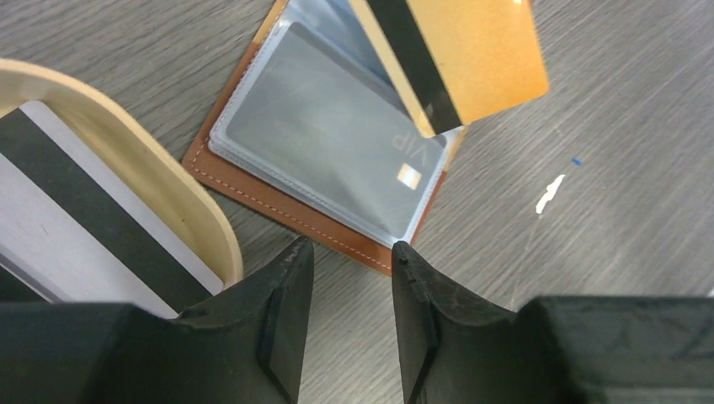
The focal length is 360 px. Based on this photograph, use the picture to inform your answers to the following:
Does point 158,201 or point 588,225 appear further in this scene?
point 588,225

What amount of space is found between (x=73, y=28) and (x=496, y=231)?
201 mm

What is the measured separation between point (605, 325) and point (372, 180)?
12.4 cm

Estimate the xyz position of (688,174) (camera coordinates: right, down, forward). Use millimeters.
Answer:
(231, -21, 251)

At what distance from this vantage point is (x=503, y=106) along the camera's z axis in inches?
5.68

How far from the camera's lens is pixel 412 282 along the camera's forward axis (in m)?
0.096

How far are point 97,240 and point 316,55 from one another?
0.335 ft

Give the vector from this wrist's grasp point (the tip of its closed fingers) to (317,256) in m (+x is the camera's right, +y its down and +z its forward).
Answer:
(-0.015, 0.005, 0.011)

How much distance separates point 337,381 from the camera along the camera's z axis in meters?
0.168

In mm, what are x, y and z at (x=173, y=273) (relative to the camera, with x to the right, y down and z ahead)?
(-65, 25, 128)

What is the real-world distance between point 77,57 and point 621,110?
0.915 ft

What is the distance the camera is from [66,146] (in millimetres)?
114

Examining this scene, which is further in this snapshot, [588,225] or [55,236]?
[588,225]

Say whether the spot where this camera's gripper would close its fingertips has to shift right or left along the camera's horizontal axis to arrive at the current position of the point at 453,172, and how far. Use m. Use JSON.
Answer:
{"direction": "right", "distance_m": 0.051}

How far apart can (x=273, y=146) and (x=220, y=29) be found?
51 mm

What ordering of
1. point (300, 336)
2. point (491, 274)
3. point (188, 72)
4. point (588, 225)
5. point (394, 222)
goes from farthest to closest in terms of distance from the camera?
1. point (588, 225)
2. point (491, 274)
3. point (394, 222)
4. point (188, 72)
5. point (300, 336)

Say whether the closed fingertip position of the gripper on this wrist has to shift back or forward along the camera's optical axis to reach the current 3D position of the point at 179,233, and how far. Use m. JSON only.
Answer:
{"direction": "back", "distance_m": 0.019}

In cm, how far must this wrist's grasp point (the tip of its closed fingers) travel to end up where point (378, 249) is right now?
1.6

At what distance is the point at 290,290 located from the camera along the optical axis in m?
0.098

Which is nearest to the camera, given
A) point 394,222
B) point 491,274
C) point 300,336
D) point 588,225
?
point 300,336

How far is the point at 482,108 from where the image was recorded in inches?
5.77

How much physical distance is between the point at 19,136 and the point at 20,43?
35 mm

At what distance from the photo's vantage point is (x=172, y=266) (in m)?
0.128

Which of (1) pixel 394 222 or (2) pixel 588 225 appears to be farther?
(2) pixel 588 225

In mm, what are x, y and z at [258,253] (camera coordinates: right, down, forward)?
(-41, 21, 151)

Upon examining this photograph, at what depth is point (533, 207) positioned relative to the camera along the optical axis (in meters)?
0.203

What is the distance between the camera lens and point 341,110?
0.486 ft
